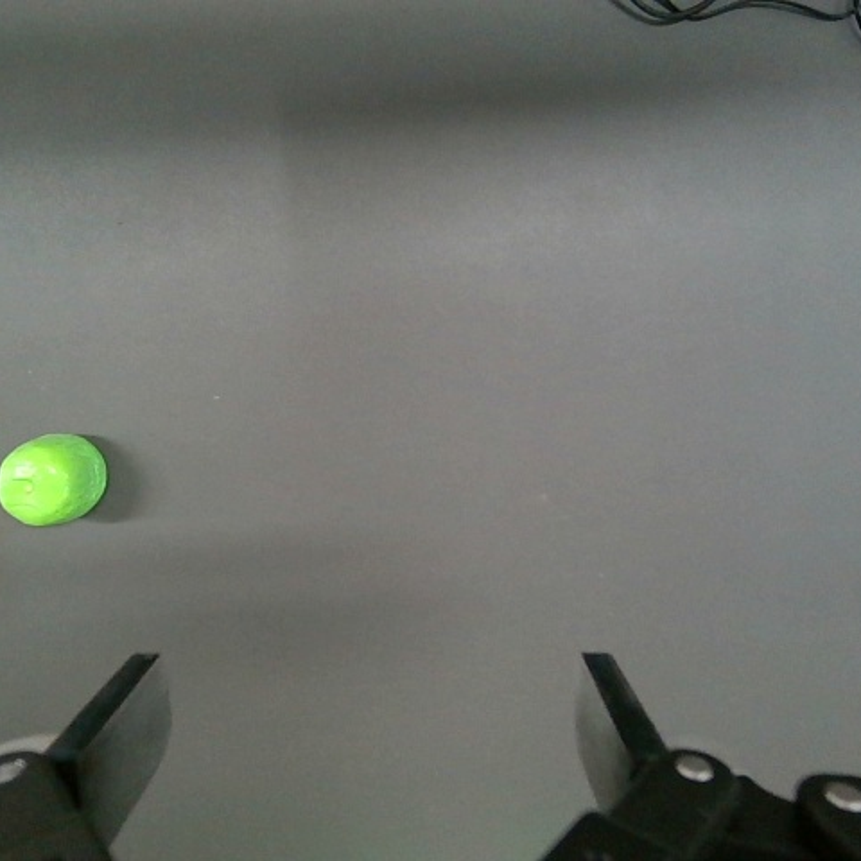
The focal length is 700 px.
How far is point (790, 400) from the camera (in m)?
0.578
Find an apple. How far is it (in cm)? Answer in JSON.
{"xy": [49, 478], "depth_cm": 54.5}
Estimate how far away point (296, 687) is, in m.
0.630
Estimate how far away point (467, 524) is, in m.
0.603
